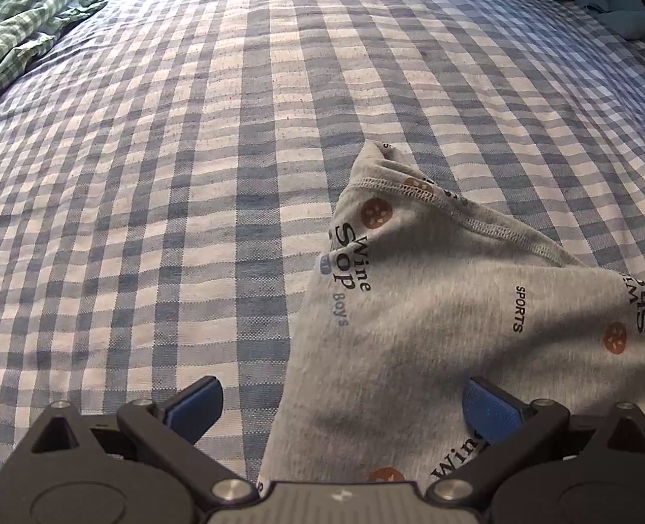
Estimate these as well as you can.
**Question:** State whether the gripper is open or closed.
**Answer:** It is open.

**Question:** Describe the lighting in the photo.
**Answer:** The light is uneven, with brighter areas on the checked fabric and softer shadows on the garment.

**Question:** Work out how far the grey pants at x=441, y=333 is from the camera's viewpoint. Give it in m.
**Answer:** 0.149 m

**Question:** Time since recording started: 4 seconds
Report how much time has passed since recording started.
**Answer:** 4 seconds have passed since recording started.

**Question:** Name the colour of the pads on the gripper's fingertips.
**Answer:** The pads on the gripper's fingertips are blue.

